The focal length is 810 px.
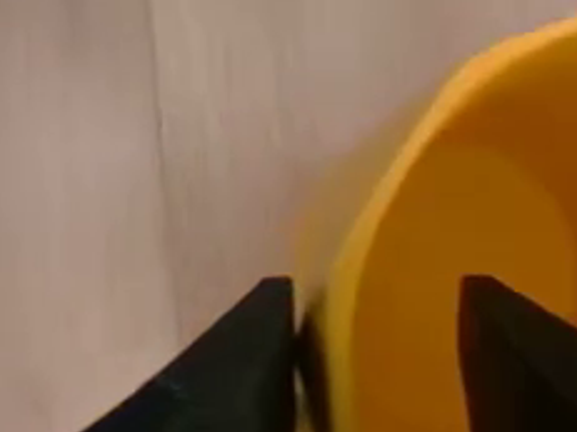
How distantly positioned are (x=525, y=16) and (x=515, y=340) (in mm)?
129

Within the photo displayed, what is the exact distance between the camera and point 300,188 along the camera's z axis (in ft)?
0.61

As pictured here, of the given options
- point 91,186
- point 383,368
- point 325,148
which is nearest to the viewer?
point 383,368

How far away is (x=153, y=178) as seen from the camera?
326 mm

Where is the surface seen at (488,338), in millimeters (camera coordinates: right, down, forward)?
(22, 13, 91)

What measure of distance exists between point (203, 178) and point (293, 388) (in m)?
0.09

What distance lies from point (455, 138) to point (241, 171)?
53 mm

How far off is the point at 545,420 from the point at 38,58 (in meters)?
0.28

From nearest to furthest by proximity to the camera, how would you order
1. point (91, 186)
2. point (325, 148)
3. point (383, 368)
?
1. point (383, 368)
2. point (325, 148)
3. point (91, 186)

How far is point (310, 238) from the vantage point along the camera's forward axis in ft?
0.60

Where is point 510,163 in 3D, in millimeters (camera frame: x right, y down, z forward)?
(43, -10, 157)

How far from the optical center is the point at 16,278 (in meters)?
0.32

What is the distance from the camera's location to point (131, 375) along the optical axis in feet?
1.07

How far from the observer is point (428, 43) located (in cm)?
18.9

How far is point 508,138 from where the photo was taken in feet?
0.49

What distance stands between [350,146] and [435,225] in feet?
0.12

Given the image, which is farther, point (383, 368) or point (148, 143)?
point (148, 143)

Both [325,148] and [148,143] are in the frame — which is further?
[148,143]

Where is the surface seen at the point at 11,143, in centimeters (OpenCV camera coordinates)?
(-10.7, -2.8, 31.8)

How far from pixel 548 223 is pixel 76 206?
8.25 inches

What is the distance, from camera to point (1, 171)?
31.8 centimetres

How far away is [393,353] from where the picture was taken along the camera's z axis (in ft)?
0.51
